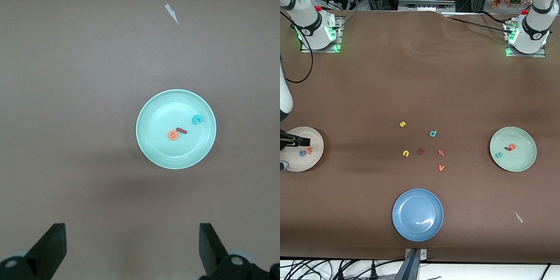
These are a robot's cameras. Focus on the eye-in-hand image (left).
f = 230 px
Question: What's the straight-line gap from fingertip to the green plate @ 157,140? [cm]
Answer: 42.3 cm

